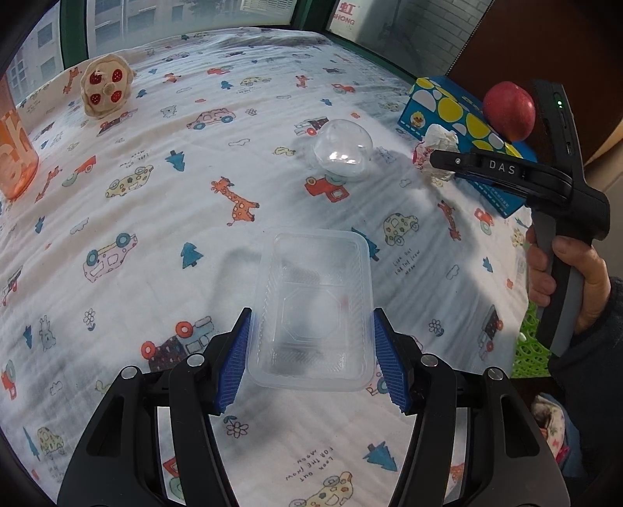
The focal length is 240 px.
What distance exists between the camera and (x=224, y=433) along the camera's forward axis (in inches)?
4.09

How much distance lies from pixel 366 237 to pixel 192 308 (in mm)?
141

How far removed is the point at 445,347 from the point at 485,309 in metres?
0.070

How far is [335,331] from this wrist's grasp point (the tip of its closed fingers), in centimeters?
1.7

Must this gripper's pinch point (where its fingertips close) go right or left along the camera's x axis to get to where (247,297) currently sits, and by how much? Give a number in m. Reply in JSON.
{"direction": "left", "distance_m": 0.042}

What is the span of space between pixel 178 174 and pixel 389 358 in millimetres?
202

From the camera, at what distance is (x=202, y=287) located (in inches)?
5.60

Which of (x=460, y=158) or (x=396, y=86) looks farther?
(x=396, y=86)

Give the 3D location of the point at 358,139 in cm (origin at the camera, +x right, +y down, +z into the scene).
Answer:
(4.5, -11.3, 22.0)

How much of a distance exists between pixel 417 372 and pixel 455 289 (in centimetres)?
15.0

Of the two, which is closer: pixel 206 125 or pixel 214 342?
pixel 214 342

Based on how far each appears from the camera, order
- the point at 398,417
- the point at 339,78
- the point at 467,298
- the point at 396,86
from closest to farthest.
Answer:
the point at 398,417, the point at 467,298, the point at 339,78, the point at 396,86

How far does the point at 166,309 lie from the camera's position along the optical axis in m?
0.129

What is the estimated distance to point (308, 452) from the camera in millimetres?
109

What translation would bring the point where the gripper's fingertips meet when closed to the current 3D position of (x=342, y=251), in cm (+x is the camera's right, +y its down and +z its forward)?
(1.7, -3.5, 0.9)

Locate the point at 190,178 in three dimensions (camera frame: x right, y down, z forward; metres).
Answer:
(-0.103, -0.062, 0.176)

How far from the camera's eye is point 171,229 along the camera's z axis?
0.501 ft

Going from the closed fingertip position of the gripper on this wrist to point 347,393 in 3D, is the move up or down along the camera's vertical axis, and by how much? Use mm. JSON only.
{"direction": "down", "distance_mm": 55}

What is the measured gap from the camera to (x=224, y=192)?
0.585 feet

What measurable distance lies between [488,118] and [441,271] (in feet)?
0.750

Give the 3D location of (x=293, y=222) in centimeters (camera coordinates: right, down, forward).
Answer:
(-1.6, -2.2, 18.1)

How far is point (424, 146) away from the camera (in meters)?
0.216

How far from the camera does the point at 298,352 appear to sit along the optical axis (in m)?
0.126

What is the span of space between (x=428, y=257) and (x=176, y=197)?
221 millimetres

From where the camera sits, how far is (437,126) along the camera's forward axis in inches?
8.05

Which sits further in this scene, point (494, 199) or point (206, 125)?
point (494, 199)

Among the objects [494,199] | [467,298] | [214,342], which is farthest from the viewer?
[494,199]
